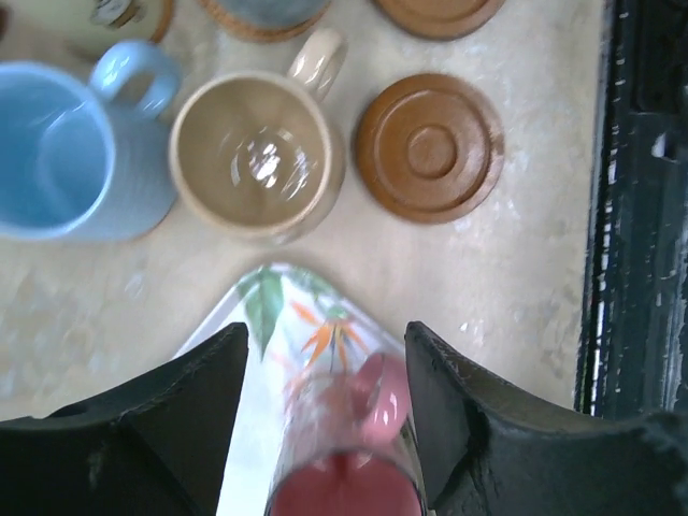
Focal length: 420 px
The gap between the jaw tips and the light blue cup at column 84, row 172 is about twenty-five centimetres.
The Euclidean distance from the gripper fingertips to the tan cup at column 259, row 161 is nineteen centimetres.
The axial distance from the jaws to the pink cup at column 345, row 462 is two centimetres.
